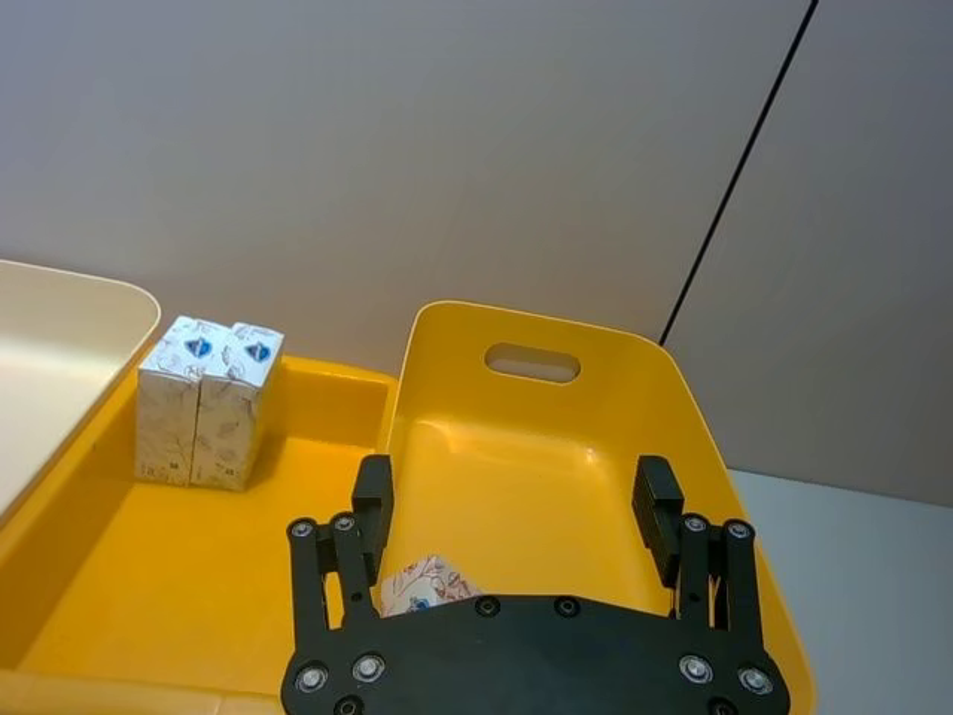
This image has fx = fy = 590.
Estimate the real-world distance between the small yellow bin seen at (514, 465) and the small carton seen at (240, 376). Give it in cm.
Answer: 23.6 centimetres
I'd like the real length of the small carton seen at (240, 376), please. Give it in cm.
Answer: 11.3 centimetres
Looking at the picture, what's the actual width of the small carton seen at (240, 376) in cm?
Answer: 3.9 centimetres
